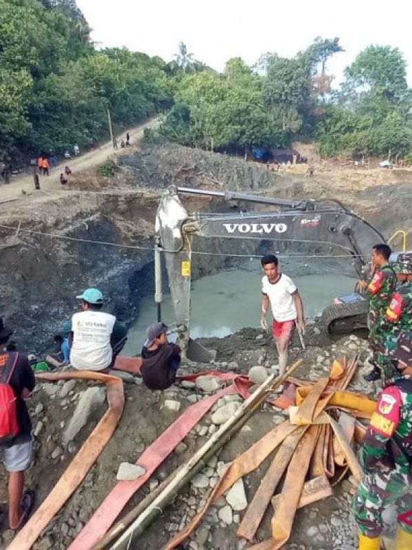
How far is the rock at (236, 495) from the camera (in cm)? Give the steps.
Edge pixels: (237, 481), (241, 510)
Real span ≈ 26.5 cm
Span in the image = √((241 - 237)² + (510 - 481)²) = 29 px
Focal length ≈ 400 px
Depth = focal length × real span / span in the image = 400 × 26.5 / 29 = 365.5 cm
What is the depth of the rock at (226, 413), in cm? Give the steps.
Edge pixels: (212, 423), (238, 401)
Real span ≈ 35.6 cm
Span in the image = √((238 - 212)² + (423 - 401)²) = 34 px
Depth = focal length × real span / span in the image = 400 × 35.6 / 34 = 418.8 cm
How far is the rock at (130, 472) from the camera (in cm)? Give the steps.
Edge pixels: (117, 471), (146, 471)
Real span ≈ 25.3 cm
Span in the image = 146 - 117 = 29 px
Depth = focal length × real span / span in the image = 400 × 25.3 / 29 = 349.0 cm
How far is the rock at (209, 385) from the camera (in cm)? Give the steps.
Edge pixels: (195, 384), (221, 384)
Real span ≈ 31.4 cm
Span in the image = 221 - 195 = 26 px
Depth = focal length × real span / span in the image = 400 × 31.4 / 26 = 483.1 cm
